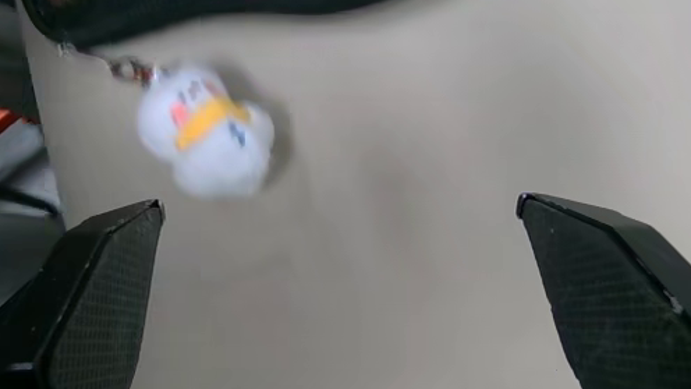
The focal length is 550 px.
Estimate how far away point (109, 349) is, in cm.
7.5
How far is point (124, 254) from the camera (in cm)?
8.3
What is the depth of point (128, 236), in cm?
8.5
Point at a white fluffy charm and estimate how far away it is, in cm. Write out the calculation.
Location: (213, 137)
Endpoints: (147, 90), (263, 181)
Size in pixels = sqrt((263 - 147)^2 + (181 - 90)^2) = 147 px
True size ≈ 6.8 cm
Depth = focal length * true size / size in pixels = 550 * 6.8 / 147 = 25.4 cm
